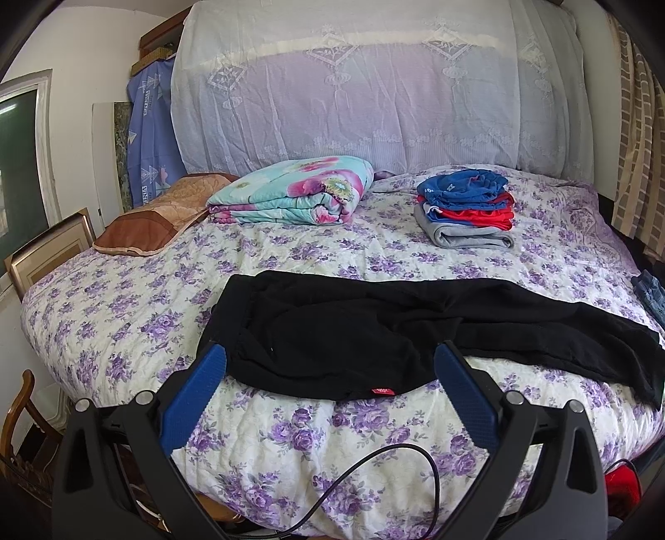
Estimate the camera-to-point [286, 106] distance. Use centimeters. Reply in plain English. Somewhere near 84 cm.
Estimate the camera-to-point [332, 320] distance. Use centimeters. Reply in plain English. Somewhere near 28 cm.
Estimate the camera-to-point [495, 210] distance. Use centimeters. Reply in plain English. Somewhere near 49 cm.
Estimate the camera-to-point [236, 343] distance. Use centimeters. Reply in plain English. Somewhere near 25 cm.
